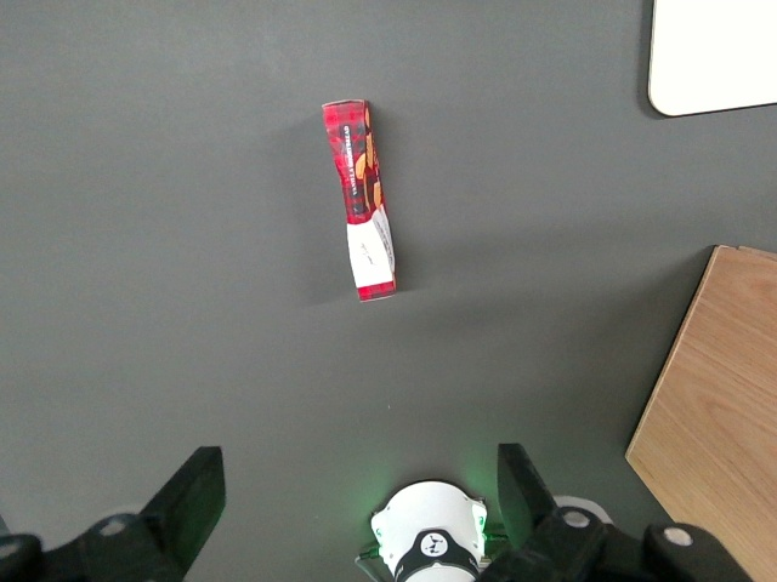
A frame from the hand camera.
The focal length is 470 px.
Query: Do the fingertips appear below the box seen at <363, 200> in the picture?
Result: yes
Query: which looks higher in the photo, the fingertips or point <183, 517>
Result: the fingertips
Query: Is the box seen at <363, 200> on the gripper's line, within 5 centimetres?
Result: no
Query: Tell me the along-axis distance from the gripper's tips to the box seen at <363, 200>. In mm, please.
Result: 348
